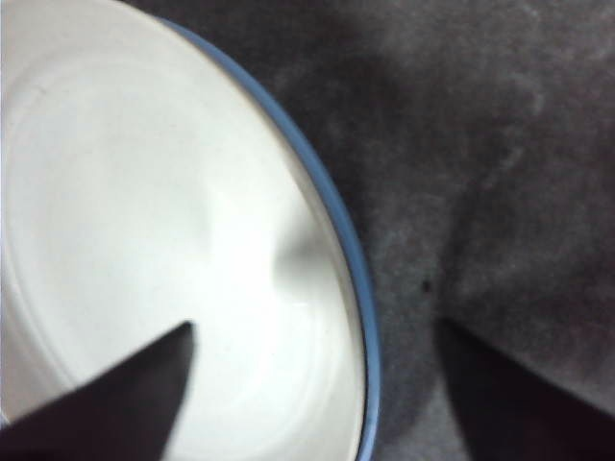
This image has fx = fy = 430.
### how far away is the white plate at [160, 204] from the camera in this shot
~0.166 m

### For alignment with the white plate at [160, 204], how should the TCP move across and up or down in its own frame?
left 0.060 m, then up 0.021 m

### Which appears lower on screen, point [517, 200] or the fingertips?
the fingertips

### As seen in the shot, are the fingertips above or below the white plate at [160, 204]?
below

